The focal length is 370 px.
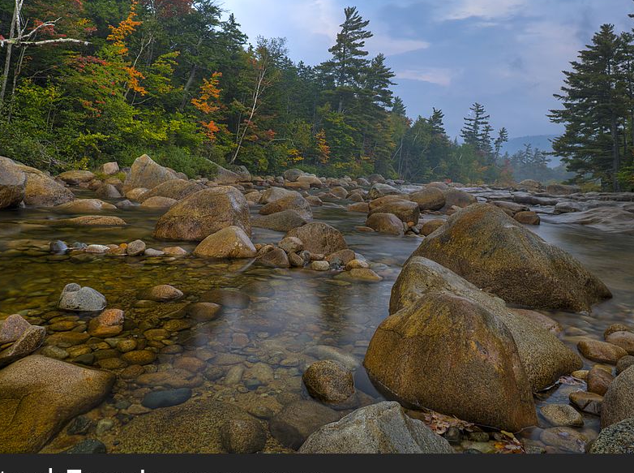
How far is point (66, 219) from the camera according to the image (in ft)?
29.9

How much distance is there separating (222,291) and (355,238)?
590cm

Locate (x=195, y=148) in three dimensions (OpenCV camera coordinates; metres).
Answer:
(-8.47, -6.17, 25.76)

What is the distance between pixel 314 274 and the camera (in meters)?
6.06

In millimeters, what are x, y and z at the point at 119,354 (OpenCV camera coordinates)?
(-1684, 1011, 3112)

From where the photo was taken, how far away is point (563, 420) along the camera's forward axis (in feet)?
8.22

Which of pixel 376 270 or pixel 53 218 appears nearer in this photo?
pixel 376 270

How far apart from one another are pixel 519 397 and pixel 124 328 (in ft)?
11.4

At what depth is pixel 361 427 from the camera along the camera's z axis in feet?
6.21

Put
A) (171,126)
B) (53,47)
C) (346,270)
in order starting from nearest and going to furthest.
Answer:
(346,270)
(53,47)
(171,126)

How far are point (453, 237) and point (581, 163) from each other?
1491 inches

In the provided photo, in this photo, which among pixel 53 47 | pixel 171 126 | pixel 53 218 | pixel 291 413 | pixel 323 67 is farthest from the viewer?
pixel 323 67

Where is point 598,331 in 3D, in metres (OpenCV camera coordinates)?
(3.35, 1.13, 4.30)

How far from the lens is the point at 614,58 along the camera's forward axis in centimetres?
3251

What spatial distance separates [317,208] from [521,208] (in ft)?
33.3

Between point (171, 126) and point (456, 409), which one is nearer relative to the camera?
point (456, 409)

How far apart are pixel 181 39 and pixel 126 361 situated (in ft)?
95.2

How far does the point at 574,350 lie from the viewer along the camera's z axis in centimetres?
372

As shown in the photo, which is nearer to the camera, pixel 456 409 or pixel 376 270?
pixel 456 409

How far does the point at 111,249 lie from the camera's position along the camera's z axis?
6393mm

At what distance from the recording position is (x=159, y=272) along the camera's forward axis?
18.0 ft

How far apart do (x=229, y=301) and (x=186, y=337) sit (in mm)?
1049

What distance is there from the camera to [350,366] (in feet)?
10.4
